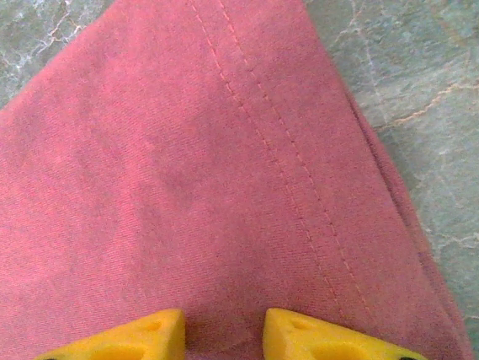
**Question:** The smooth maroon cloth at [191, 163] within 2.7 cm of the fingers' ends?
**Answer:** No.

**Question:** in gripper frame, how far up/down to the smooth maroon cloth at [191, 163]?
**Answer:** Up by 4.1 cm.

